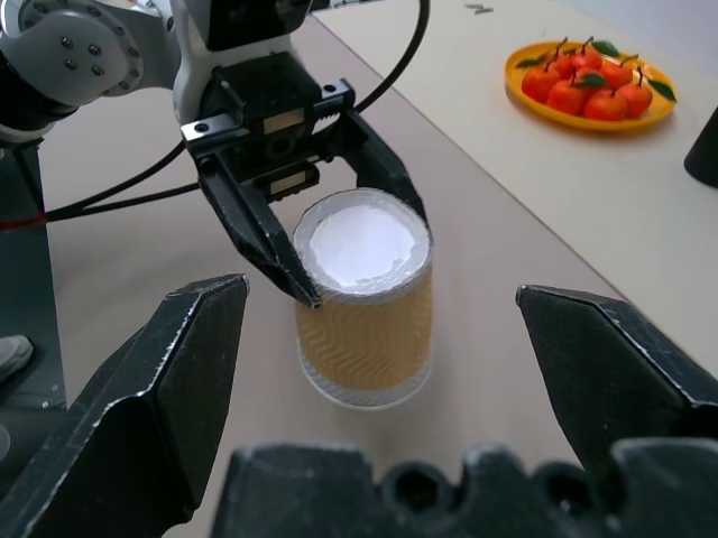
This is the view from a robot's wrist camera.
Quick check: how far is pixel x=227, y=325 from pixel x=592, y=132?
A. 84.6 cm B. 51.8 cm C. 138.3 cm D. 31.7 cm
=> B. 51.8 cm
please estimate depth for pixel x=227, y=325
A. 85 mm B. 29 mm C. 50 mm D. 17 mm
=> A. 85 mm
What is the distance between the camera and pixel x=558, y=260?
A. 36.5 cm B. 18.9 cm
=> A. 36.5 cm
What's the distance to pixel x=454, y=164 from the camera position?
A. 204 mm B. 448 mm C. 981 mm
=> B. 448 mm
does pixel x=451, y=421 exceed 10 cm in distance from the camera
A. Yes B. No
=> A. Yes
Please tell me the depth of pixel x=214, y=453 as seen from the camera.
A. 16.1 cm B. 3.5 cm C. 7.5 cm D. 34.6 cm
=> C. 7.5 cm
